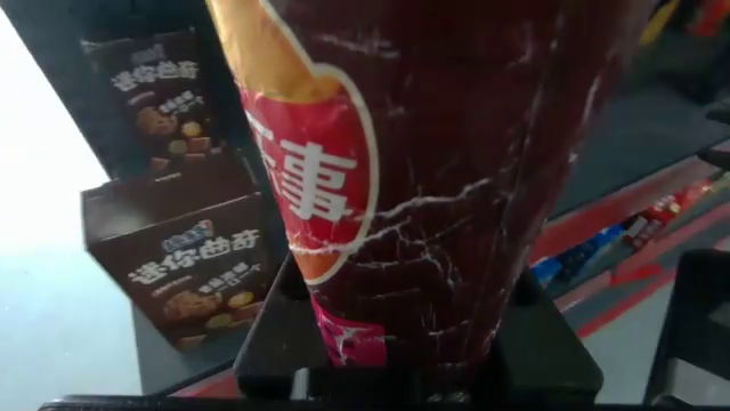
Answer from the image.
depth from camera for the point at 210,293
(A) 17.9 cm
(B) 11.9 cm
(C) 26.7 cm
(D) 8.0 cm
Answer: (C)
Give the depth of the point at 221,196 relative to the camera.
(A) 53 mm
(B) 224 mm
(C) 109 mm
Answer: (B)
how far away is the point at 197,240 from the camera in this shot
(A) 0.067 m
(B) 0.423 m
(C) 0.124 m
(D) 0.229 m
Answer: (D)
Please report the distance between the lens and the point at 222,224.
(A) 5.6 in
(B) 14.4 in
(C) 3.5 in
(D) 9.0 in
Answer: (D)
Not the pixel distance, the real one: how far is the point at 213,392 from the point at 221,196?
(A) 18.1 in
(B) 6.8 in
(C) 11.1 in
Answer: (B)
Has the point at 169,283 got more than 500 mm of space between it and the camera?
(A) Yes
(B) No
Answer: (B)
